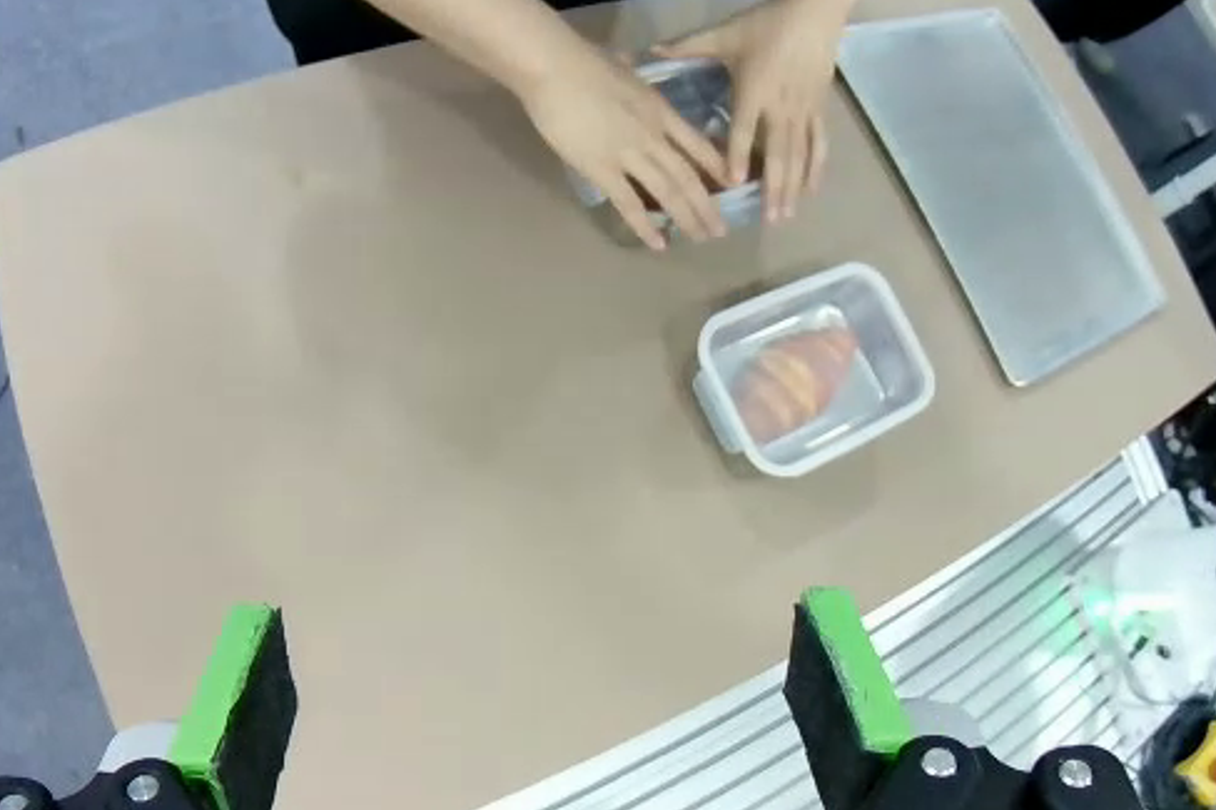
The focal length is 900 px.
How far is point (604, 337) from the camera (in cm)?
70.5
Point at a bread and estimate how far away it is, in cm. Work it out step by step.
Location: (793, 380)
Edges: (780, 342), (817, 415)
Size in pixels = sqrt((817 - 780)^2 + (415 - 342)^2) = 82 px
Actual size: about 6.4 cm
Depth = focal length * actual size / size in pixels = 900 * 6.4 / 82 = 70.2 cm
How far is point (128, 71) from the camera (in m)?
1.634
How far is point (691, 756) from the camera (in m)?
0.750
